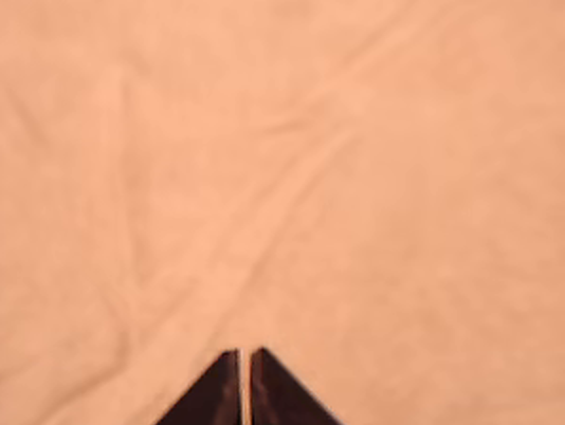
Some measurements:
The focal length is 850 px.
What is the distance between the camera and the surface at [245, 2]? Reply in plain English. It's about 307 mm away.
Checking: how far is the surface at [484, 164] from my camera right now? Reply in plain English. It's about 283 mm away.
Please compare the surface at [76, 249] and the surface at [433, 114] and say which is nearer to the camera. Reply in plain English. The closer one is the surface at [76, 249].
